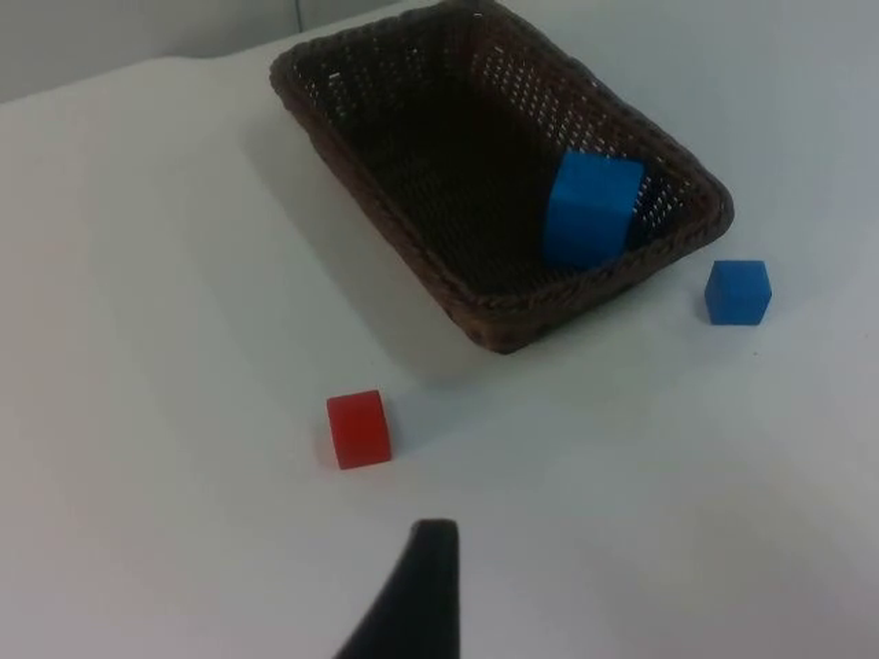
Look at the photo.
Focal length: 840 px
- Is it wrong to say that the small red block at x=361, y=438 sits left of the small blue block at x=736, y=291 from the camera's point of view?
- no
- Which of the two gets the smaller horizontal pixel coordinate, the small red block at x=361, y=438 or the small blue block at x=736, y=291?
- the small red block
